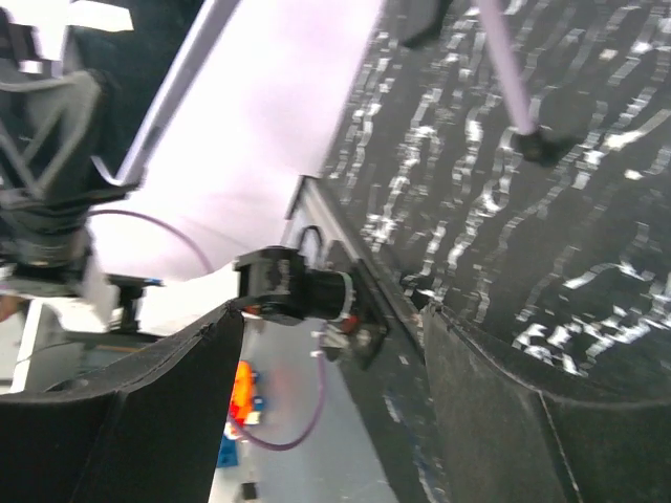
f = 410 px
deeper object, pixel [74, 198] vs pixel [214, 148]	pixel [214, 148]
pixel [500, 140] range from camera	348 millimetres
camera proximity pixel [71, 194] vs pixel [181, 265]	pixel [71, 194]
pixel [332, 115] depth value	712 millimetres
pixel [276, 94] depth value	669 millimetres
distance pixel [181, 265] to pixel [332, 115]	401 millimetres
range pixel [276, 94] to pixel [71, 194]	494 millimetres
